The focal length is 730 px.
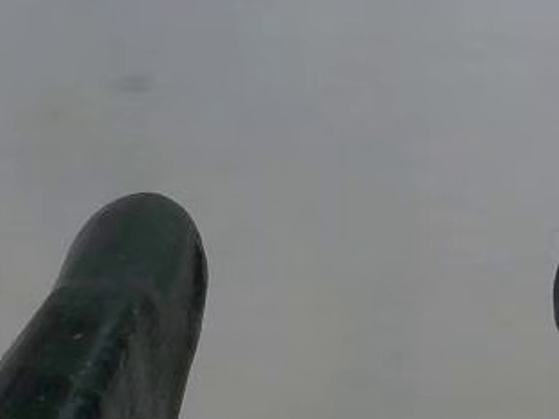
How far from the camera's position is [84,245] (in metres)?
0.089

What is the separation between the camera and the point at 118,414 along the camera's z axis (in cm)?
6.6

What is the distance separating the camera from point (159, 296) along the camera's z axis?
0.079 meters

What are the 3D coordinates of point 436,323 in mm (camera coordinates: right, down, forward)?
(173, 127, 795)

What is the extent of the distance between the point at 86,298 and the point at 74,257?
0.50 inches

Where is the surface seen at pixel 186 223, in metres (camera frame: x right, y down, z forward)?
(-0.012, 0.002, 0.101)

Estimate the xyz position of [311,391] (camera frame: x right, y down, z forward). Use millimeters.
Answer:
(36, 205, 819)

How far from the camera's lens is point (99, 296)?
0.074 metres

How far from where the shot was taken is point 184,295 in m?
0.090

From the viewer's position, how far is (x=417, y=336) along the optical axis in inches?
31.46

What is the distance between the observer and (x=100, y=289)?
2.97 inches

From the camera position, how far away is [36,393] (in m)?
0.062

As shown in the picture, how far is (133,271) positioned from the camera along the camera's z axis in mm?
80
